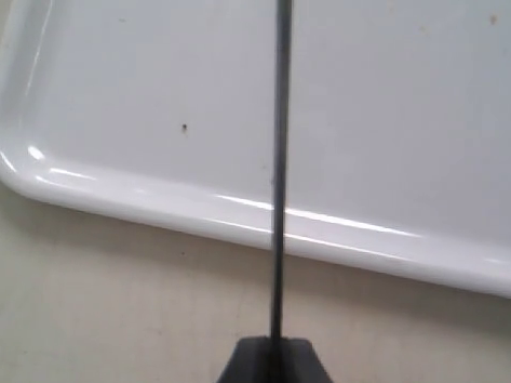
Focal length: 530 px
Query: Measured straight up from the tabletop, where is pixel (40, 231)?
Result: 0 centimetres
